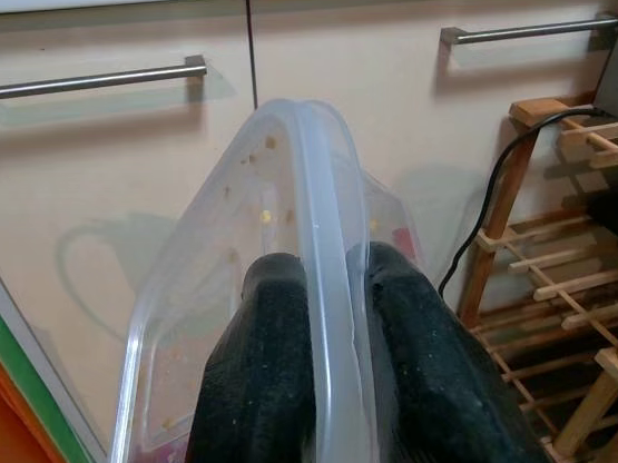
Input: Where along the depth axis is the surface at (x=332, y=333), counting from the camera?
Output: It's about 75 mm away.
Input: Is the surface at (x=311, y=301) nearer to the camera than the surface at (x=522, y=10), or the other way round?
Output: The surface at (x=311, y=301), by the look of it.
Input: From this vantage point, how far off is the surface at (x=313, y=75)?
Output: The camera is 427 mm from the surface at (x=313, y=75).
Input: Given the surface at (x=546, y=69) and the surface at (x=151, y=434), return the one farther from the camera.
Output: It's the surface at (x=546, y=69).
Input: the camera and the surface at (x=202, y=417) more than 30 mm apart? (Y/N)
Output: Y
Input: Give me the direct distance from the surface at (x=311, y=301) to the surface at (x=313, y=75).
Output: Around 384 mm, point to point.
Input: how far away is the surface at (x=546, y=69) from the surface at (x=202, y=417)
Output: I'd say 561 mm.
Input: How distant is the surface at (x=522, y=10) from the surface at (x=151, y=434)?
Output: It's about 494 mm.
